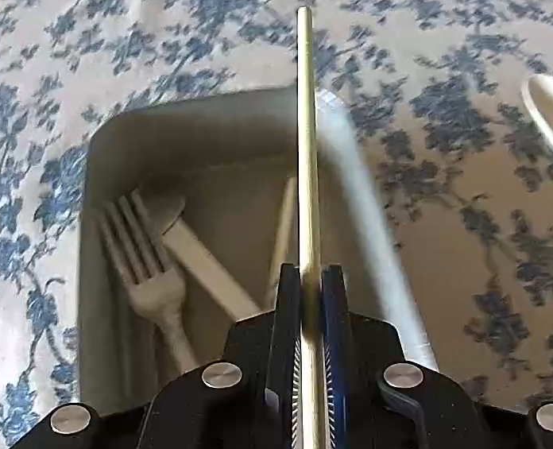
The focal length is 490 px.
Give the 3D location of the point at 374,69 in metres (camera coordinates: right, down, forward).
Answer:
(0.067, -0.105, 0.317)

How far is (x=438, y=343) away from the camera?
0.708ft

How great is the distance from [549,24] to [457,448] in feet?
1.34

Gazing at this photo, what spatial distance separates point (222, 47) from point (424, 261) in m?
0.21

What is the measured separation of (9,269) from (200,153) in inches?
4.97

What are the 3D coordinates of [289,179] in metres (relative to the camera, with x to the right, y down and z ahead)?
(0.007, -0.024, 0.262)

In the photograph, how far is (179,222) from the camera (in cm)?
22.9

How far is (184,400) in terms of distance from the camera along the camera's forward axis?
7.9 centimetres

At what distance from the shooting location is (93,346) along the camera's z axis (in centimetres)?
17.7

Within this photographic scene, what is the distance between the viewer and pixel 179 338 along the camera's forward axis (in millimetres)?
212

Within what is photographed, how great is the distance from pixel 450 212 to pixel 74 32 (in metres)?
0.32

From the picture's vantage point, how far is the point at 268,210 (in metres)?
0.26

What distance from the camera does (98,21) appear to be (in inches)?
14.15

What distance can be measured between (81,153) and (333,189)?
0.509 feet

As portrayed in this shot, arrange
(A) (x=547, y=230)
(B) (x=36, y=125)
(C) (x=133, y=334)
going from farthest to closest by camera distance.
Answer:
(B) (x=36, y=125), (A) (x=547, y=230), (C) (x=133, y=334)

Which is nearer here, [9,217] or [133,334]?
[133,334]

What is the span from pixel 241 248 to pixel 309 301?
0.434ft

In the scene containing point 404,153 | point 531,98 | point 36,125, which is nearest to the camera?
point 531,98

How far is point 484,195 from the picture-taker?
0.849ft

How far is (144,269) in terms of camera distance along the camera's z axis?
0.727 ft

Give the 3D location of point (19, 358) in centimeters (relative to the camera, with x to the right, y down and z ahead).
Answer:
(-12.8, 7.0, 21.5)

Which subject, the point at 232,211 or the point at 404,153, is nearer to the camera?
the point at 232,211

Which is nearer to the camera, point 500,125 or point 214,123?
point 214,123
